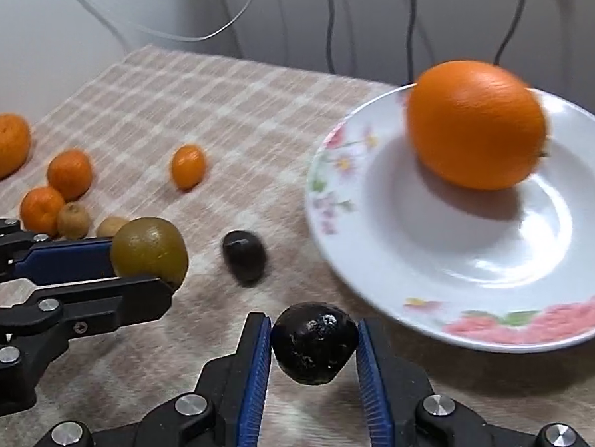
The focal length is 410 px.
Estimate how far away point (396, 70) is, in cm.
49.5
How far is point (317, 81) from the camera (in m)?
0.32
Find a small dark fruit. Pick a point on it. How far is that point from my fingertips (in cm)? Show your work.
Where the fingertips would meet: pixel (313, 336), depth ≈ 12.9 cm
Small dark fruit: pixel (315, 343), depth ≈ 11.3 cm
Ahead = object depth - fingertip depth = 11.3 - 12.9 = -1.6 cm
Right of the fingertips ≈ 0.0 cm
Down from the fingertips ≈ -0.3 cm
Distance = √(ahead² + right² + down²) = √((-1.6)² + 0.0² + (-0.3)²) = 1.6 cm
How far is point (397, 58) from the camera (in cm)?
48.0
